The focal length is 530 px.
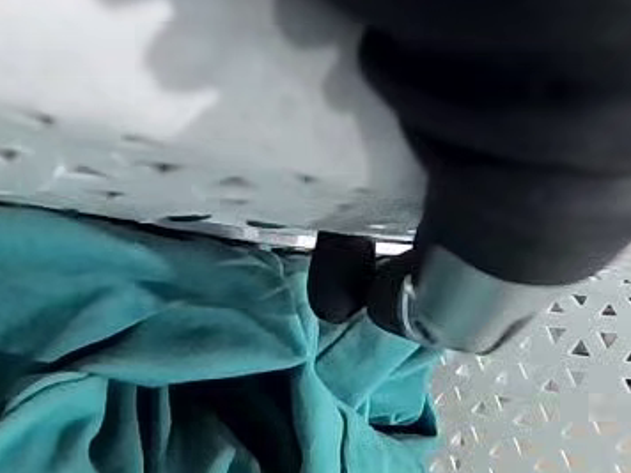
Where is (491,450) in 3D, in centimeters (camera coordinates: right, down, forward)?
(7.3, 9.1, 23.4)

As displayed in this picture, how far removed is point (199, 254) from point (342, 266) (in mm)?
35

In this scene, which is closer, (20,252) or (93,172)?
(93,172)

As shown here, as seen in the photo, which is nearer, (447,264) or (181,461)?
(447,264)

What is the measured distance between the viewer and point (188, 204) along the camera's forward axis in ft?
0.325

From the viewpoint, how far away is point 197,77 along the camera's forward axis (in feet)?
0.202

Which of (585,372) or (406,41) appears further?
(585,372)

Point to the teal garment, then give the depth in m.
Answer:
(36, 434), 0.107 m

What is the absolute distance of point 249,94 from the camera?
66 millimetres

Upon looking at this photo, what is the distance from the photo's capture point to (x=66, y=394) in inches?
4.36

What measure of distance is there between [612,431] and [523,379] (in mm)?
34

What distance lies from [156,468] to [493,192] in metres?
0.105

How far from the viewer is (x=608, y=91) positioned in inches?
2.14

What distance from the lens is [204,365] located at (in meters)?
0.124

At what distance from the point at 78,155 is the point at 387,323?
0.073m

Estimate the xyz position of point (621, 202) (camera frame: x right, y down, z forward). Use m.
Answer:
(0.036, -0.004, 0.067)

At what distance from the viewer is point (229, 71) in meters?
0.063

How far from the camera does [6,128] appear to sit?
6.2cm
